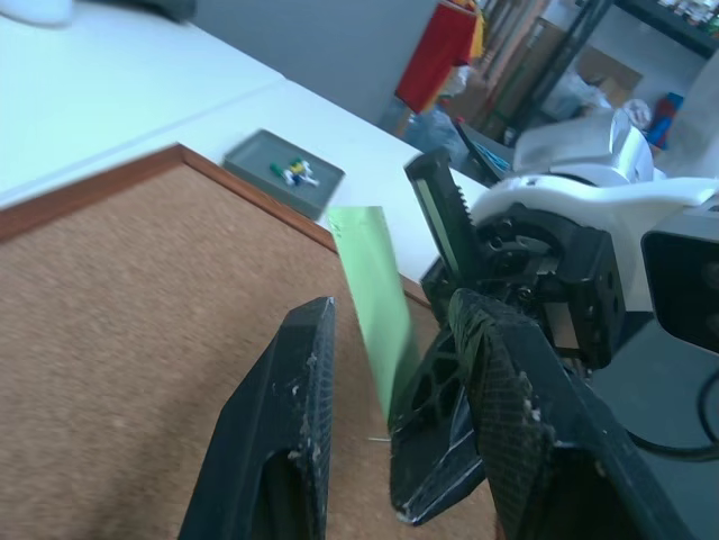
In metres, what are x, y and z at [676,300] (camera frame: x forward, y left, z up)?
(0.121, -0.088, -0.007)

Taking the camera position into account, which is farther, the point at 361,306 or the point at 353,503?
the point at 353,503

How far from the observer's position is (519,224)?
5.72 inches

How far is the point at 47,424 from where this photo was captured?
0.491 feet

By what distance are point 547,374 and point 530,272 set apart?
3.00 inches

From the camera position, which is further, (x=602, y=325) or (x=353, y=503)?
(x=353, y=503)

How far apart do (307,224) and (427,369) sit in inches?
8.13

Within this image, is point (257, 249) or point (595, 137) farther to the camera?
point (257, 249)

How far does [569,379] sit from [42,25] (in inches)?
21.06

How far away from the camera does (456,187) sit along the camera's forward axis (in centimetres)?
14.0

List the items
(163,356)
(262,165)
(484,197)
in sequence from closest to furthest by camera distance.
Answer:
(484,197) → (163,356) → (262,165)

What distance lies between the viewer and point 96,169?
281mm

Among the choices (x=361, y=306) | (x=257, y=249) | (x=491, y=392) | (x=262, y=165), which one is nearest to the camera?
(x=491, y=392)

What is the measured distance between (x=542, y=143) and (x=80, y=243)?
0.220m

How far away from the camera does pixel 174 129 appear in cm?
36.7

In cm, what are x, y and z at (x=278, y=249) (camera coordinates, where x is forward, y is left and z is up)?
(28.1, 5.2, 1.6)

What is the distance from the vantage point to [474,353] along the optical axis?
0.080 metres

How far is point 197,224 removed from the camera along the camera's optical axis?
265 millimetres

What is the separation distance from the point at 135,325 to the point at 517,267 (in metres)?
0.160

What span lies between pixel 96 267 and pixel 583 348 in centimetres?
20.9

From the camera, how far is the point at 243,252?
0.264m

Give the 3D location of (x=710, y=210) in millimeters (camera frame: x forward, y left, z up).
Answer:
(115, -93, 17)

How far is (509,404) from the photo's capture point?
6.6cm
